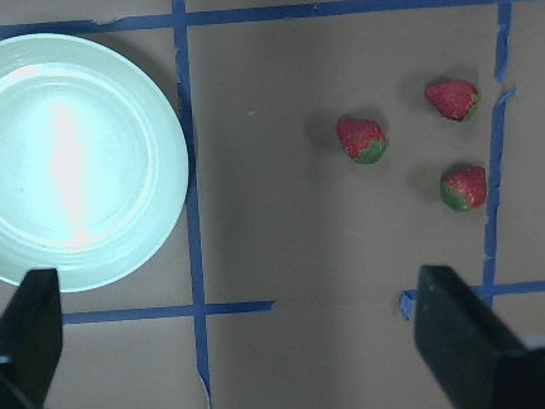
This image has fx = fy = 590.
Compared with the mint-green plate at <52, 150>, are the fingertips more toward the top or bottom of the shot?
The fingertips are closer to the bottom edge than the mint-green plate at <52, 150>.
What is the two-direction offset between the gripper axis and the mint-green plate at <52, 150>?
Go 0.126 m to the left and 0.031 m down.
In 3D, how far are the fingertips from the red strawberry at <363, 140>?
My estimate: 0.297 m.
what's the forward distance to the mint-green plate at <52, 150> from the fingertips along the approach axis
Still 0.292 m.
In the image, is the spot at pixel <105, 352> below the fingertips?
Yes.
